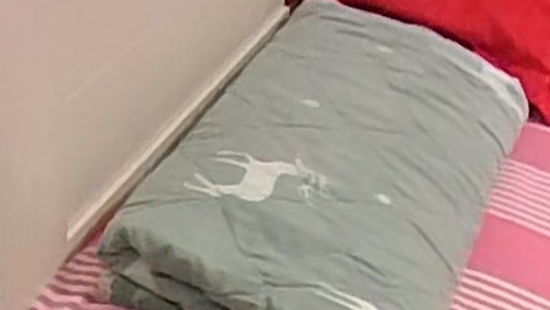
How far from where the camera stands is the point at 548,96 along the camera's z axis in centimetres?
134.4

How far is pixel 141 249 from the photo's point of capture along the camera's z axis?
71.8 cm

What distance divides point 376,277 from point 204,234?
0.516ft

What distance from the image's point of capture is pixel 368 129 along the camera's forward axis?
927 millimetres

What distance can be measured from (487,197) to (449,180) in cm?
5.2

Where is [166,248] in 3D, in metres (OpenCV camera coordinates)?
(-0.088, 0.077, 0.701)

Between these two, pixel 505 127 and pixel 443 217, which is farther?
pixel 505 127

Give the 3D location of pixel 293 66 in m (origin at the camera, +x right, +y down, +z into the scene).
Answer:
(0.021, -0.105, 1.033)

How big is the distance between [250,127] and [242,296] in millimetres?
245

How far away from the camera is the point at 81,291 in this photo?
741 mm

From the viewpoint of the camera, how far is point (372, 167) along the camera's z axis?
87.5 cm

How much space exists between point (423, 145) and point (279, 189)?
0.225 metres

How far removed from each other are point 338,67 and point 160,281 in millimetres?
420

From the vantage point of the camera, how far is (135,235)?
0.710 metres

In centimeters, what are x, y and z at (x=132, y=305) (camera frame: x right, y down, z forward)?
(-12.2, 12.9, 73.1)

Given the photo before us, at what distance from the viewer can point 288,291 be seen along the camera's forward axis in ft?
2.316

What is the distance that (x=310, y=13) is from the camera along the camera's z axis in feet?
3.815

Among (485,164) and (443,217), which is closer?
(443,217)

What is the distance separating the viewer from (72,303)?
28.84 inches

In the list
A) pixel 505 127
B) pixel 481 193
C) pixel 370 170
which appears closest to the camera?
pixel 370 170

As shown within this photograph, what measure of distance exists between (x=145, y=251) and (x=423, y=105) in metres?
0.432

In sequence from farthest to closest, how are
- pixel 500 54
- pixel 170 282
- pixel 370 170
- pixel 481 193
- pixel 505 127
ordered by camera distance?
pixel 500 54 > pixel 505 127 > pixel 481 193 > pixel 370 170 > pixel 170 282

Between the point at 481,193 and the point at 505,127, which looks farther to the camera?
the point at 505,127
